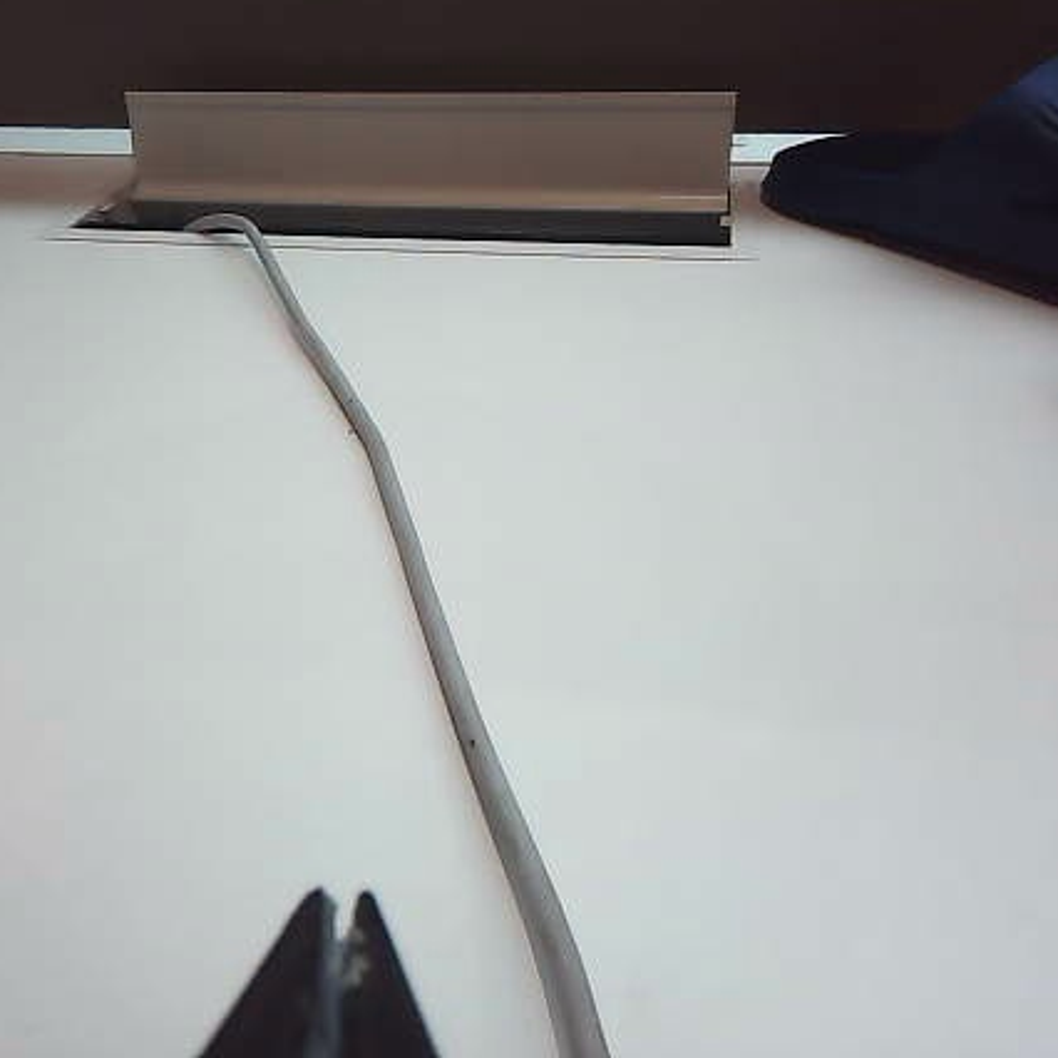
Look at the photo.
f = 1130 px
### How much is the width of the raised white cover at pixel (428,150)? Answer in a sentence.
The real width of the raised white cover at pixel (428,150) is roughly 2.5 inches.

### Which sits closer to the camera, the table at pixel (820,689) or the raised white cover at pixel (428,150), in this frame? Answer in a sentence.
Looking at the table at pixel (820,689) and the raised white cover at pixel (428,150), what sits nearer the lens is the table.

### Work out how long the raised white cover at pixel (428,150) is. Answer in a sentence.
Tip to tip, the raised white cover at pixel (428,150) measures about 14.6 inches.

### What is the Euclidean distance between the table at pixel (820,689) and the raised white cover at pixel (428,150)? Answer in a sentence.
The raised white cover at pixel (428,150) lies at a distance from the table at pixel (820,689) of about 18.3 inches.

